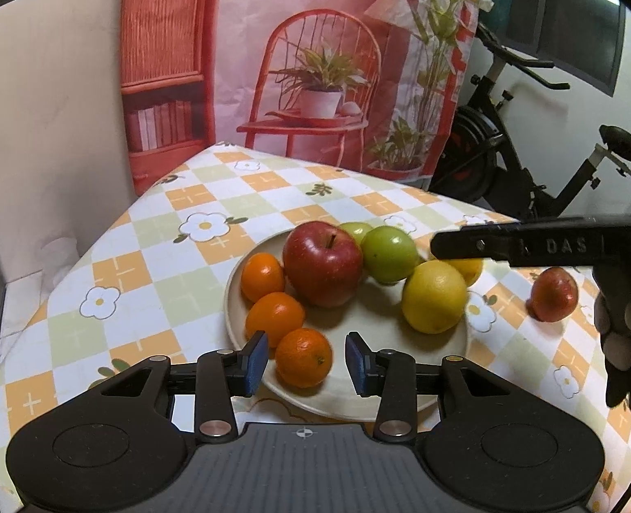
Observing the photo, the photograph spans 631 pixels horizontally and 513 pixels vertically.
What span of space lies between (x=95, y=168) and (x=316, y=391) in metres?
0.983

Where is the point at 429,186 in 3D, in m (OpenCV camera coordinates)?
(0.587, -0.361, 1.465)

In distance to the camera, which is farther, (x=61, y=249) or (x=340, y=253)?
(x=61, y=249)

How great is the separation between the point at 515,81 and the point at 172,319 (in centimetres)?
173.7

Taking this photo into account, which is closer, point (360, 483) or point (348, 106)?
point (360, 483)

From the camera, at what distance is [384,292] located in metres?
0.274

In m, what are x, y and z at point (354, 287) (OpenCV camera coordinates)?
(0.029, 0.023, 0.229)

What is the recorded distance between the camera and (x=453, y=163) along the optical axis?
1.327 meters

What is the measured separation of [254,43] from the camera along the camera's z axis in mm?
591

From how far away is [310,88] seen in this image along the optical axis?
75.7cm

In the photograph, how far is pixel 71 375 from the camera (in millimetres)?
160

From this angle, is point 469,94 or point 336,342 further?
point 469,94

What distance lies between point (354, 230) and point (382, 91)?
2.766 feet

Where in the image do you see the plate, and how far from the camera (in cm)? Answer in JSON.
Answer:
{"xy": [358, 404], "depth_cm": 18.2}

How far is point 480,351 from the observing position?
24.0cm

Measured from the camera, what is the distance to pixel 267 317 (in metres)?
0.199

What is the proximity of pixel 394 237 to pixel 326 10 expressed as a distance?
0.744 metres

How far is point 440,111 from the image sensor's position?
1.093 m

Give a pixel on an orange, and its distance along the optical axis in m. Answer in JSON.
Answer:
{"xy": [303, 357], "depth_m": 0.176}
